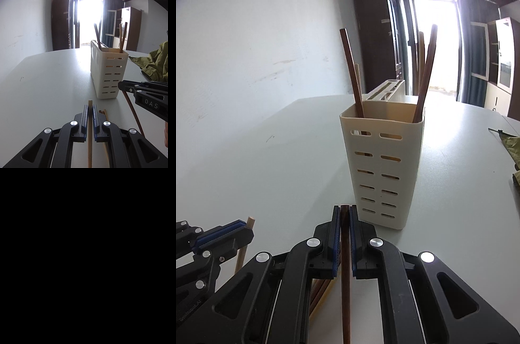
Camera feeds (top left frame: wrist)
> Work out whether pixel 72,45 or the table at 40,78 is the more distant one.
pixel 72,45
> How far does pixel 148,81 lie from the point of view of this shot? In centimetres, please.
roughly 37.8 centimetres
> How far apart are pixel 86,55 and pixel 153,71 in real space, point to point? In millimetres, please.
roughly 504 millimetres
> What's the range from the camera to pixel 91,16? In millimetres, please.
roughly 2301 millimetres
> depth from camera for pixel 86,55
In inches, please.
roughly 25.9 inches
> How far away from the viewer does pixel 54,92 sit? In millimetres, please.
roughly 323 millimetres
